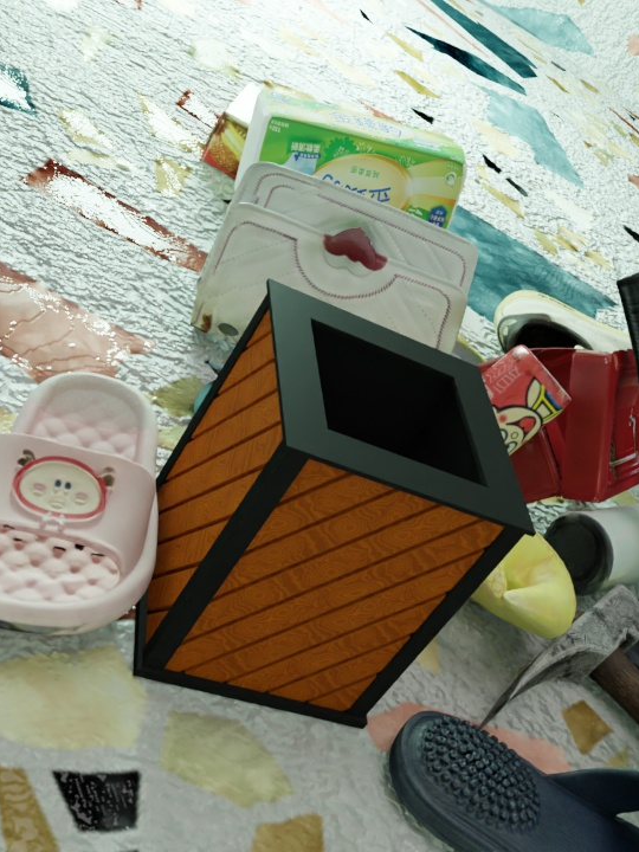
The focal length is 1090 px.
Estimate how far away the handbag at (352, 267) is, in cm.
84.5
